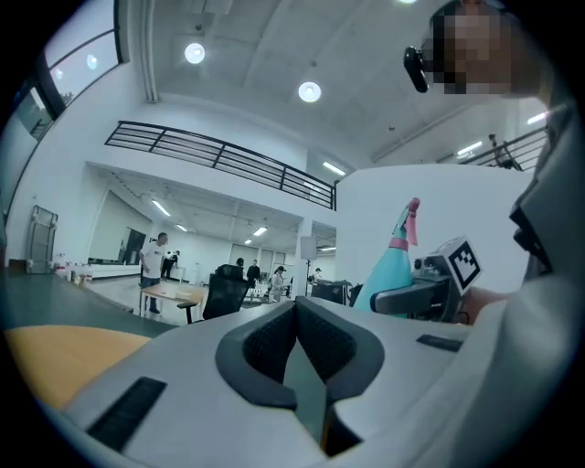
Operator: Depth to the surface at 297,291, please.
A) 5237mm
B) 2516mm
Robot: B)
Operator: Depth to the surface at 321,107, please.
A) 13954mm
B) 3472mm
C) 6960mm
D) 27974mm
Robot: B)
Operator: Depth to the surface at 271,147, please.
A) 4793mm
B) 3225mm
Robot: B)
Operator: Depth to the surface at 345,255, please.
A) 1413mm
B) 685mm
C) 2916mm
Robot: C)
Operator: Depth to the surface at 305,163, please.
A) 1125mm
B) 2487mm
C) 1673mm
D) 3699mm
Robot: D)
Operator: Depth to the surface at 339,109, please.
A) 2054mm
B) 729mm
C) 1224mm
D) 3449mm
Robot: D)
